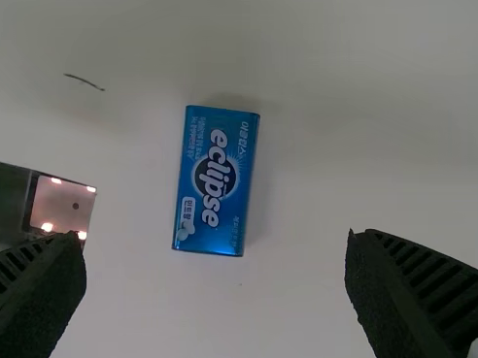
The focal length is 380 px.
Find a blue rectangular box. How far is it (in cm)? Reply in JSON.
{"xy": [219, 135], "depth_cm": 18.9}
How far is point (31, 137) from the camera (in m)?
0.21
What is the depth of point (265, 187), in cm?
21.9
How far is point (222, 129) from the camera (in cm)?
18.9
